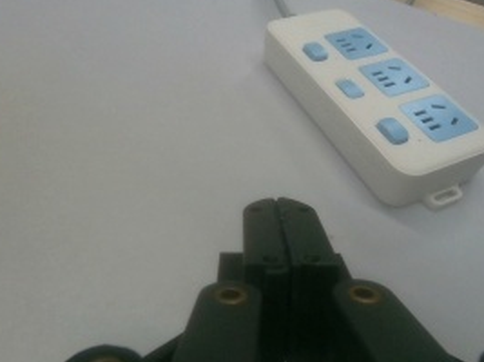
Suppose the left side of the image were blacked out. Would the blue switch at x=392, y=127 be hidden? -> no
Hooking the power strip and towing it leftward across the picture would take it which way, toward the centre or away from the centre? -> toward the centre
